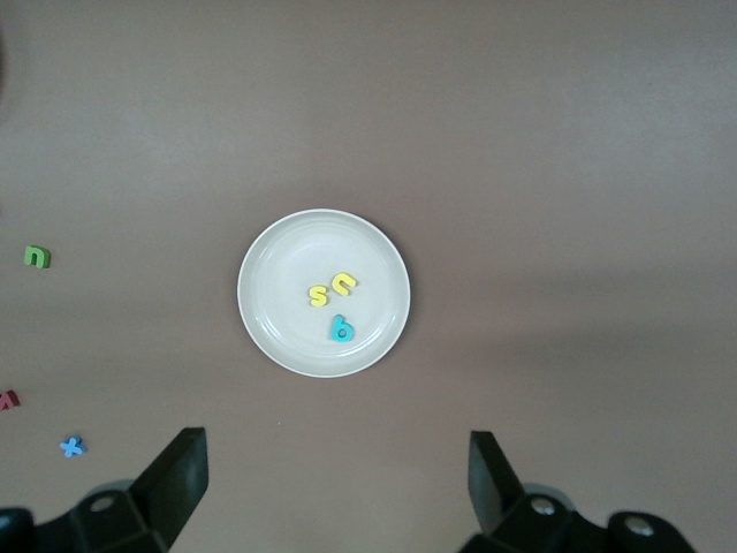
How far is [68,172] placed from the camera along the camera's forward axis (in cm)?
52.1

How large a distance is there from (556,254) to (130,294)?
0.52 meters

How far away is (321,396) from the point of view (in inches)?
22.16

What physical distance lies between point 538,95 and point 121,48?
1.530 ft

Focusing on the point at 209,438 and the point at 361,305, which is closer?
the point at 361,305

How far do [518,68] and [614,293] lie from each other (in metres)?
0.28

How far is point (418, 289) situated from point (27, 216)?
48.1 centimetres

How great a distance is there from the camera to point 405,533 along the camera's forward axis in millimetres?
595

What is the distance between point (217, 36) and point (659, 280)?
1.890 ft

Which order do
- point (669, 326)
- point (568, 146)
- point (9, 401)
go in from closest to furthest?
1. point (568, 146)
2. point (669, 326)
3. point (9, 401)

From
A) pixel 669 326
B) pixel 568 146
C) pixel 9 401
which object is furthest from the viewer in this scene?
pixel 9 401

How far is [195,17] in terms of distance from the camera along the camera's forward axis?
0.48 meters

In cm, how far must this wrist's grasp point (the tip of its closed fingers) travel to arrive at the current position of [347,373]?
37.5

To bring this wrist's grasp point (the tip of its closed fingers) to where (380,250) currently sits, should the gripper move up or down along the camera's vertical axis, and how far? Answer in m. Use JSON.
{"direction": "up", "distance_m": 0.091}

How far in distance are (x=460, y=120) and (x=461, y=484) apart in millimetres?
452

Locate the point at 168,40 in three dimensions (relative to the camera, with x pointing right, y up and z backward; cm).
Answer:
(-22.5, 26.4, -49.0)

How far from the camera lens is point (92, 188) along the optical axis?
0.52 m

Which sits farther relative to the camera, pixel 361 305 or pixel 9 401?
pixel 9 401

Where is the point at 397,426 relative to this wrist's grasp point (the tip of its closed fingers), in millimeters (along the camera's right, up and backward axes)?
(44, -129, -402)

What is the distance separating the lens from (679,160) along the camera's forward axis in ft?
1.62

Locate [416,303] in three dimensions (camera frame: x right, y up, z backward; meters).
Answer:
(0.054, -0.030, -0.534)

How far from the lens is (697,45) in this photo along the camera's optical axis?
0.47 metres

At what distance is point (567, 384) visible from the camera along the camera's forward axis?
21.51 inches

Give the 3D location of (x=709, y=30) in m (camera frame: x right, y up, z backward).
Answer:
(0.358, 0.262, -0.468)

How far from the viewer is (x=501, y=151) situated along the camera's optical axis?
0.50m

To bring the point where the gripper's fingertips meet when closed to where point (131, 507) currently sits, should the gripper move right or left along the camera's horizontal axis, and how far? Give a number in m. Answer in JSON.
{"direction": "left", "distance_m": 0.048}

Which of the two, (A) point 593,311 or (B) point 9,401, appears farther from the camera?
(B) point 9,401
